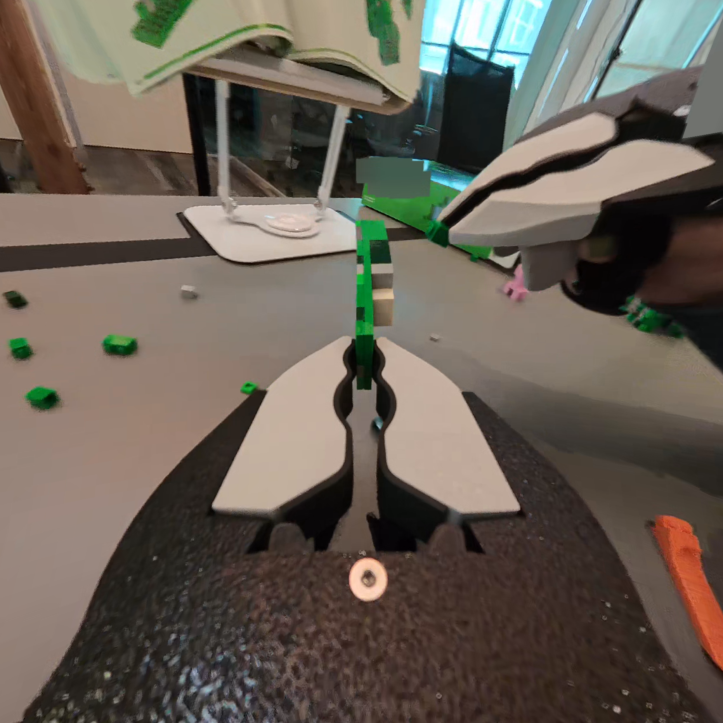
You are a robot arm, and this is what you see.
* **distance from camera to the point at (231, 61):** 27 cm
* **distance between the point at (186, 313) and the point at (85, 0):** 21 cm
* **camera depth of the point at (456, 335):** 31 cm
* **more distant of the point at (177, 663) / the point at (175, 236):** The point at (175, 236)
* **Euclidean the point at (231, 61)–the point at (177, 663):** 38 cm
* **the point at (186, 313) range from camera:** 26 cm
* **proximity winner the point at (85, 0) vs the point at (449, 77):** The point at (85, 0)
